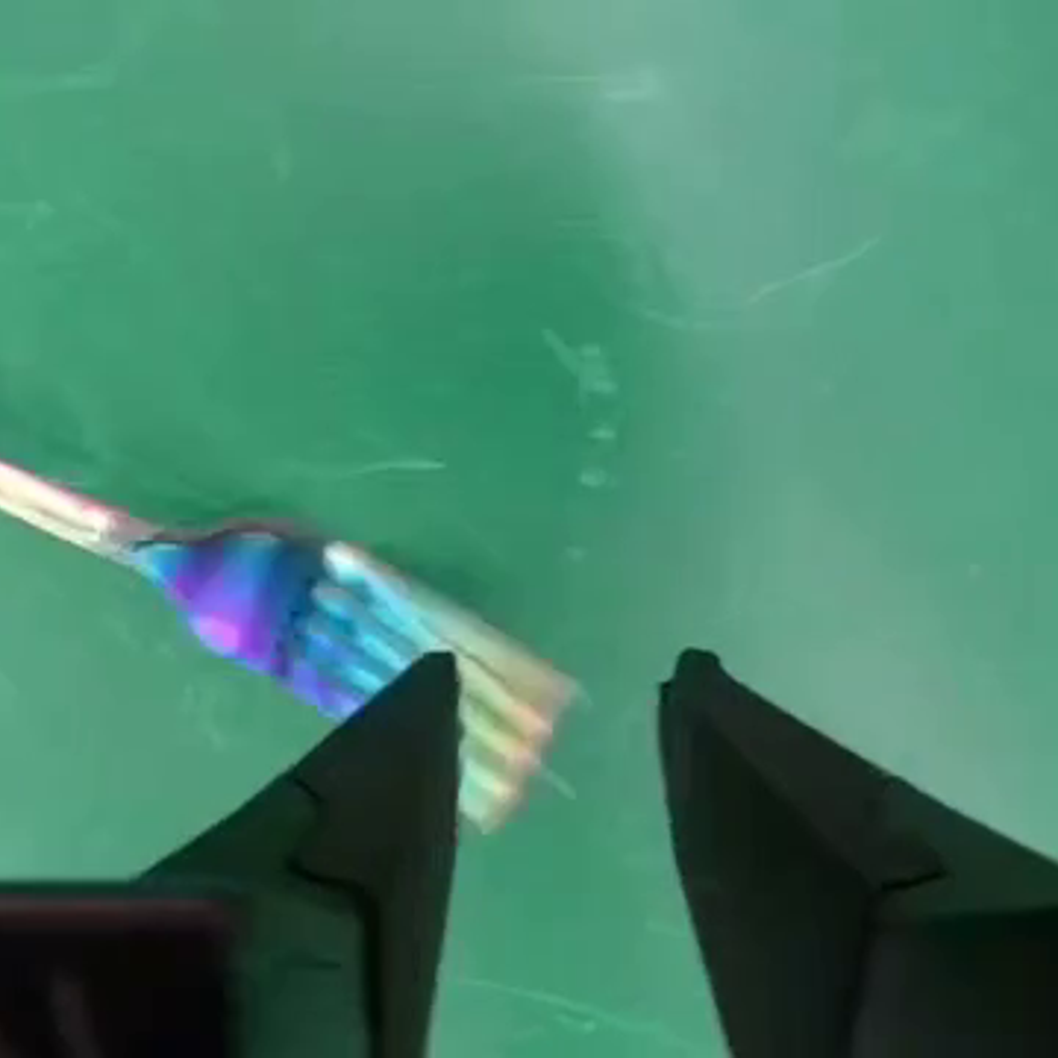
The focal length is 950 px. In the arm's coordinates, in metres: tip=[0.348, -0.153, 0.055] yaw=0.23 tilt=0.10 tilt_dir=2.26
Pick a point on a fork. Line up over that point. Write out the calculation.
Fork: pixel (292, 601)
Where the gripper would land: (542, 559)
Offset right in the image: about -0.041 m
Offset up in the image: about -0.006 m
Image right, in the arm's axes = (cos(yaw), sin(yaw)) = (cos(0.23), sin(0.23)) = (0.974, 0.228)
Image up, in the arm's axes = (-sin(yaw), cos(yaw)) = (-0.228, 0.974)
Move = offset right * image right + offset up * image up = -0.041 * (0.974, 0.228) + (-0.006) * (-0.228, 0.974) = (-0.039, -0.015) m
New position = tip + move = (0.348, -0.153) + (-0.039, -0.015) = (0.309, -0.168) m
Length of the move = sqrt((-0.039)^2 + (-0.015)^2) = 0.042 m
Lined up already (within 0.02 m)? 0.042 >= 0.02, so no
